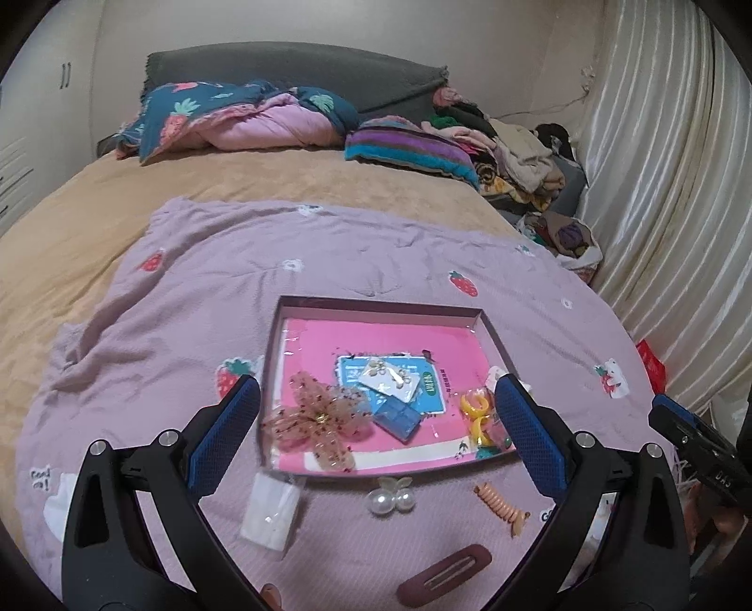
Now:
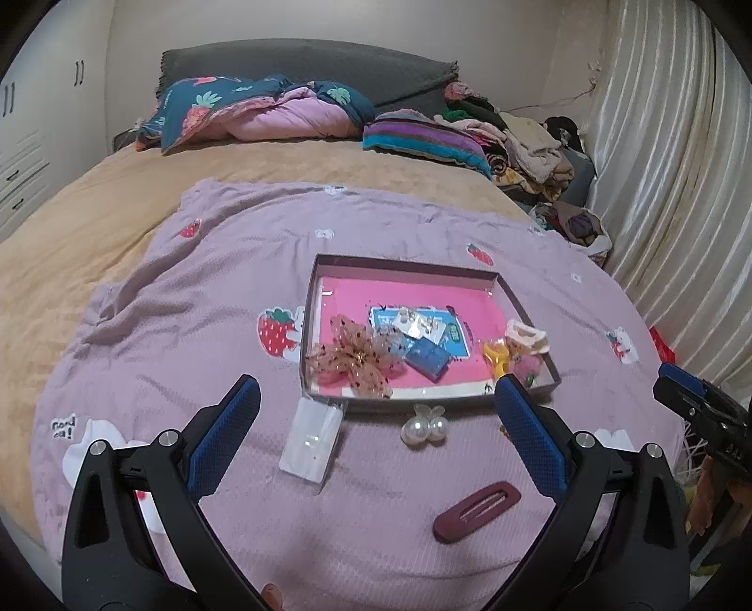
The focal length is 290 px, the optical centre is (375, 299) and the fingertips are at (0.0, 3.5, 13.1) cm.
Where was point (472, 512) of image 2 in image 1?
[439, 578]
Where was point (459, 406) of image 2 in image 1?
[429, 472]
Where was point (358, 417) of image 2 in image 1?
[320, 486]
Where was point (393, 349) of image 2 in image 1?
[357, 415]
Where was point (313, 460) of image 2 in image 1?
[273, 532]
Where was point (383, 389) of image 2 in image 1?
[344, 460]
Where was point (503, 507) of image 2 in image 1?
[472, 571]
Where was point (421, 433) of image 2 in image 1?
[386, 506]
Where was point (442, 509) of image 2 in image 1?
[409, 575]
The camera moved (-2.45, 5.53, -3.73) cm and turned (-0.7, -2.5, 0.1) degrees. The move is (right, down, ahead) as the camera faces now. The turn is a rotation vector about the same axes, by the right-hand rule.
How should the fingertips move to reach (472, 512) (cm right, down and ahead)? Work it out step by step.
Match in image 1: (439, 578)
Lens distortion: too large to triangulate
Depth by eye ≈ 19.7 cm
Right of the camera ≈ 8.7 cm
Down from the camera ≈ 19.1 cm
Offset = (right, down, depth) - fingertips = (8.7, 19.1, 19.7) - (0.0, 3.5, 13.1) = (8.7, 15.6, 6.6) cm
Is that point where the fingertips would close? no
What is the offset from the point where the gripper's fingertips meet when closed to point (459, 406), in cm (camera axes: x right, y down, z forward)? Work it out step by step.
Match in image 1: (429, 472)
Lens distortion: too large to triangulate
Depth by eye ≈ 28.0 cm
Right of the camera ≈ 8.8 cm
Down from the camera ≈ 11.2 cm
Offset = (right, down, depth) - fingertips = (8.8, 11.2, 28.0) - (0.0, 3.5, 13.1) = (8.8, 7.7, 14.9) cm
Is that point where the fingertips would close? no
